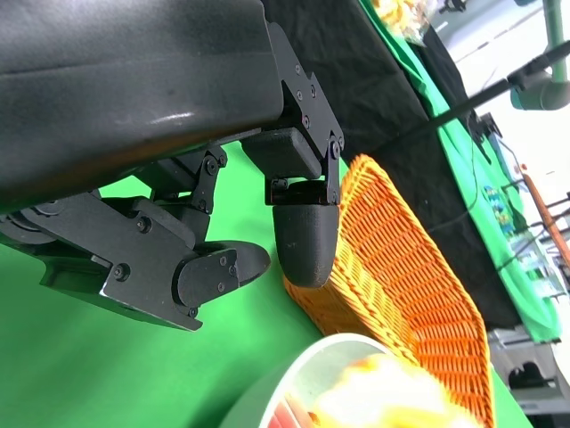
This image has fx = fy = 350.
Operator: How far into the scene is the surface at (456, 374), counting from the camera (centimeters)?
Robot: 40.5 cm.
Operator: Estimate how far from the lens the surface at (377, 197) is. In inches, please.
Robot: 16.4 in.
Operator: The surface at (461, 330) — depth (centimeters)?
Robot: 44.1 cm.
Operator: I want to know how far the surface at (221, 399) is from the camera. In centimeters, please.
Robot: 24.0 cm.
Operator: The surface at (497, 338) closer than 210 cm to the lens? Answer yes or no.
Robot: Yes.
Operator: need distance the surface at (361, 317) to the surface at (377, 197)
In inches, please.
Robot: 7.2 in.
